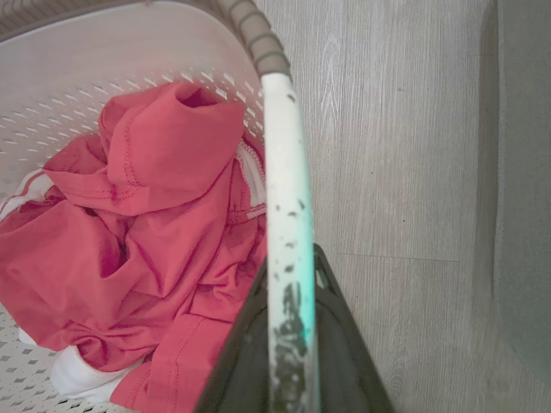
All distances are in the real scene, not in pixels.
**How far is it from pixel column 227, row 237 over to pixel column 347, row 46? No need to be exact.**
About 43 centimeters

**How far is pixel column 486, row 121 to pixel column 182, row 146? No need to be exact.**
About 46 centimeters

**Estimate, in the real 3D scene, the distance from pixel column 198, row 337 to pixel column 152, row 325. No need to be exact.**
About 4 centimeters

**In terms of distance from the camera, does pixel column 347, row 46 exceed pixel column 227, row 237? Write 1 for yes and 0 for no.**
1

